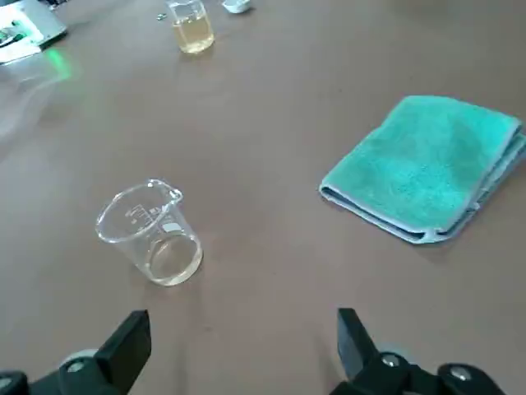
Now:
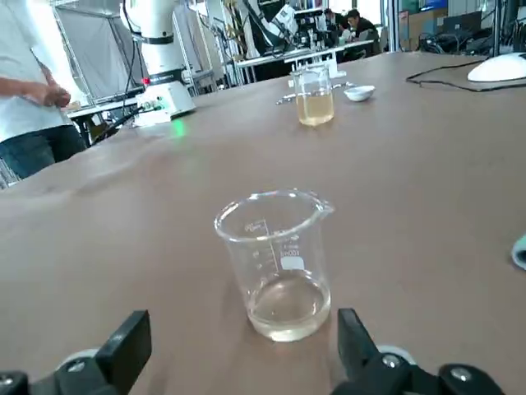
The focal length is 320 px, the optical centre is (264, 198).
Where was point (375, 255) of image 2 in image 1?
[236, 202]
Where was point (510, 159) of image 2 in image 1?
[347, 87]
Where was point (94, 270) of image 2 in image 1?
[15, 258]
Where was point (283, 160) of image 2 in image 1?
[167, 105]
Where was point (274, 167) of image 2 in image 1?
[160, 115]
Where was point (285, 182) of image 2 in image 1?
[170, 133]
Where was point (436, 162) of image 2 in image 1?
[294, 95]
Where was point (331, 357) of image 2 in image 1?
[204, 288]
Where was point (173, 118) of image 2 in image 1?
[43, 47]
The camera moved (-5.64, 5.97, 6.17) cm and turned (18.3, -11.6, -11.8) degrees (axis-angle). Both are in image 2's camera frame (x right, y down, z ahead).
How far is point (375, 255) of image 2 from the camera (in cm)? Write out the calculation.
Same point in image 1: (236, 202)
Lens distortion: small
With the camera's turn undone = (236, 202) rotated by (-18.3, 11.6, 11.8) degrees = (290, 309)
Parallax in x = 290 - 375 = -85 px
Pixels from centre = 290 - 264 = 26 px
Depth = (focal length * move right - pixels from centre * move ahead) / parallax = (320 * (-5.64) - 26 * 6.17) / (-85) = (-1804.8 - 160.42) / (-85) = -1965.22 / (-85) = 23.1 cm
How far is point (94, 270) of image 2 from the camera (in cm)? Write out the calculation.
Same point in image 1: (15, 258)
Lens distortion: small
With the camera's turn undone = (15, 258) rotated by (-18.3, 11.6, 11.8) degrees = (74, 312)
Parallax in y = 312 - 270 = 42 px
Pixels from centre = 312 - 198 = 114 px
Depth = (focal length * move down - pixels from centre * move ahead) / parallax = (320 * 5.97 - 114 * 6.17) / 42 = (1910.4 - 703.38) / 42 = 1207.02 / 42 = 28.7 cm
